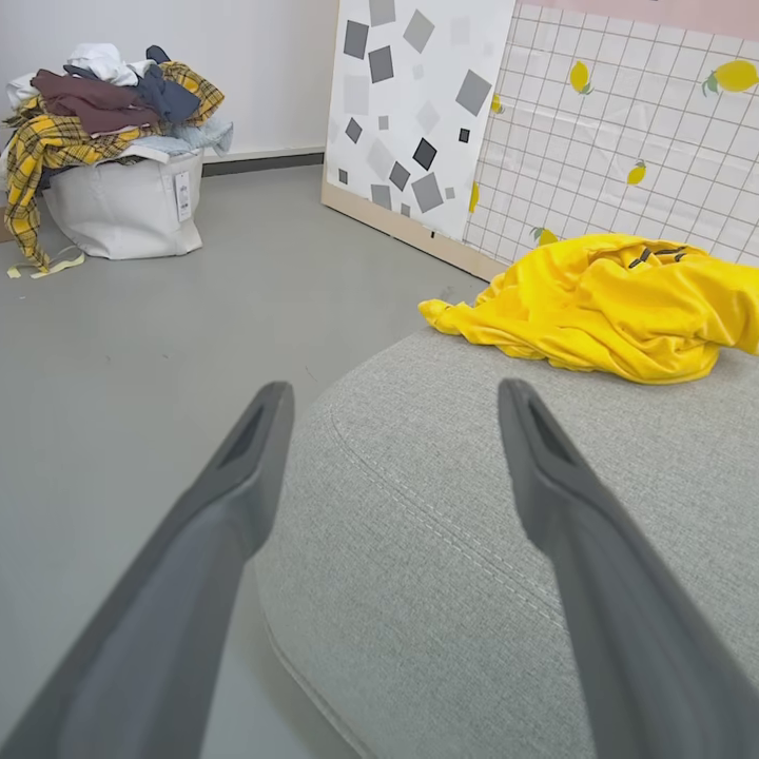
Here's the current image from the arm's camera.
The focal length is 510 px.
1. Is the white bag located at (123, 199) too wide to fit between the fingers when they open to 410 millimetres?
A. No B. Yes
A
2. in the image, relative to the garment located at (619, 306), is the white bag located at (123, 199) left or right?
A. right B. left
B
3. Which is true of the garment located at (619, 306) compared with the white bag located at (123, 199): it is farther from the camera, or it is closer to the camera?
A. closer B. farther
A
